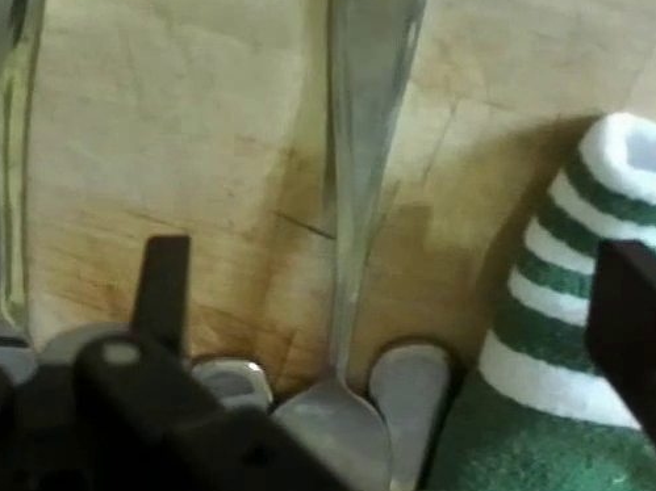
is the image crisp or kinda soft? soft and a bit blurry
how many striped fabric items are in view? There is one striped fabric item.
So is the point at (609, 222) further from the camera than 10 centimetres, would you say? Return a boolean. true
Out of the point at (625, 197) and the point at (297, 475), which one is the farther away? the point at (625, 197)
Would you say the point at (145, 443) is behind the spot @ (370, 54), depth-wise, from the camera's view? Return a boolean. false
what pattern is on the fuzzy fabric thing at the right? green and white stripes
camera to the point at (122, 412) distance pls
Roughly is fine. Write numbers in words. eleven centimetres
